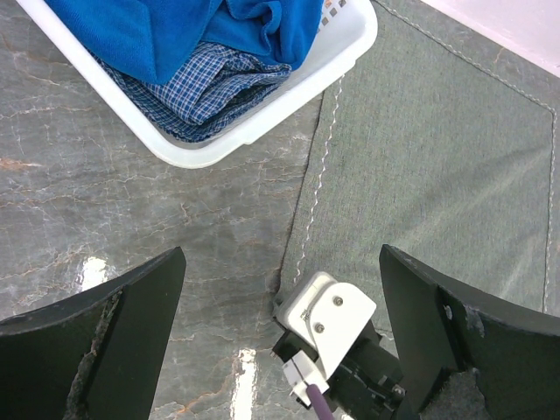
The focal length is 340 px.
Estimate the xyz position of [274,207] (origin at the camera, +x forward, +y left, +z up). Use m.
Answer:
(0.388, 0.012, 0.004)

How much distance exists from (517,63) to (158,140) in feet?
2.169

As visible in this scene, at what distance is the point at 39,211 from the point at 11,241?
0.032 metres

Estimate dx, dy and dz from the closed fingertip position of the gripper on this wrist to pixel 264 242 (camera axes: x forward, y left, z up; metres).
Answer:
(0.230, 0.021, -0.016)

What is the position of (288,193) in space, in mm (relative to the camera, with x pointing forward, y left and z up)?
(397, -4, 20)

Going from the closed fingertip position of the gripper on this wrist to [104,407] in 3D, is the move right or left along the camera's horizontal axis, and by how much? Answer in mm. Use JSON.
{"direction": "left", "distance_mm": 44}

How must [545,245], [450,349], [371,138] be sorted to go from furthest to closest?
[545,245]
[371,138]
[450,349]

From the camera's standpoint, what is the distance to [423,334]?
4.04 inches

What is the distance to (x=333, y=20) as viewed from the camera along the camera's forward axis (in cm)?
36.2

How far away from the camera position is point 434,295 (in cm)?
9.4

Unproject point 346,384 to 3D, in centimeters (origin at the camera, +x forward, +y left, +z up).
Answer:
(24.8, -4.4, -12.6)

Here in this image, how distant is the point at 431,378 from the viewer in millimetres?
97

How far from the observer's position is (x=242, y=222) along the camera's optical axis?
1.219 ft

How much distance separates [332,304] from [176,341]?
0.640 ft

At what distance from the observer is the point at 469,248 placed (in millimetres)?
504

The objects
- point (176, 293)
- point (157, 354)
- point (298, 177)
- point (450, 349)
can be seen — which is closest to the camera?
point (450, 349)

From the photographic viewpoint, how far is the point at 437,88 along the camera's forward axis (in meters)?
0.516

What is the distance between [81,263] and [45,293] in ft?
0.118

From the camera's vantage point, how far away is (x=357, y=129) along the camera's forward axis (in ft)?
1.469

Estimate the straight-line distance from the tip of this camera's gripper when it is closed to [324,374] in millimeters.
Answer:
94

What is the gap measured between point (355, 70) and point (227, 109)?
228 mm

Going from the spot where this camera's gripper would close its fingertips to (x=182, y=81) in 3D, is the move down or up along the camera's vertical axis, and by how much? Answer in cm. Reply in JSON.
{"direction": "up", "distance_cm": 12.6}

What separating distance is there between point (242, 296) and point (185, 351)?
0.251 ft

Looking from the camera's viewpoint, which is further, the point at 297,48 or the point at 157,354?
the point at 297,48

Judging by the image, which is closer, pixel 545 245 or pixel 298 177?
pixel 298 177

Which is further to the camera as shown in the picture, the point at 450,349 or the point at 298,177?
the point at 298,177

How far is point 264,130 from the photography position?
28.0 cm
